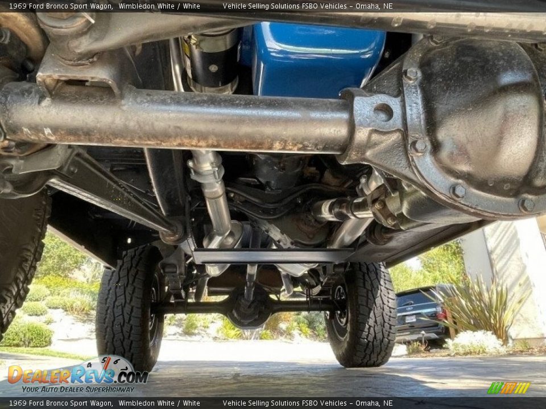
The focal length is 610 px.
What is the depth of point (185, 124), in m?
1.688
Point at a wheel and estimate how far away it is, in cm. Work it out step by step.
Position in the image: (132, 309)
Edge pixels: (135, 369), (136, 247)
Size in pixels = √((136 − 135)² + (369 − 247)²) = 122 px
Actual size ≈ 77.0 cm
Distance = focal length × actual size / size in pixels = 610 × 77.0 / 122 = 385.0 cm
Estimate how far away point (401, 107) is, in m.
1.781
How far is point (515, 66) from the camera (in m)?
1.812
